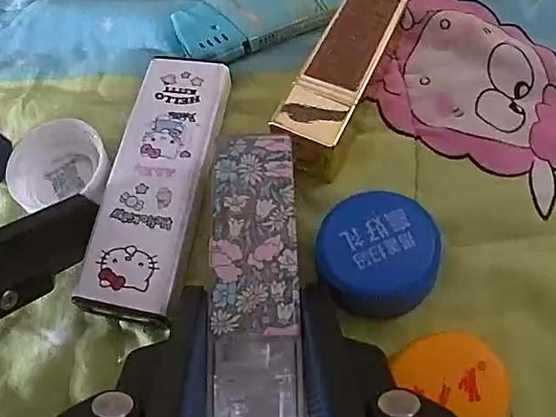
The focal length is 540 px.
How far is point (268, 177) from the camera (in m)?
0.13
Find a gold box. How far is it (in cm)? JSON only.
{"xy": [339, 85], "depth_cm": 14.1}
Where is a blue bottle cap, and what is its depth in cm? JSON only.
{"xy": [379, 243], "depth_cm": 12.0}
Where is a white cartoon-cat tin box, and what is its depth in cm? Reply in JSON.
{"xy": [155, 199], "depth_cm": 13.8}
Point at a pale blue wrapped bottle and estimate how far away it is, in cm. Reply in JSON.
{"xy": [291, 6], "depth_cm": 17.0}
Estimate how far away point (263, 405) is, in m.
0.10
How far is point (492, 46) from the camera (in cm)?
16.0
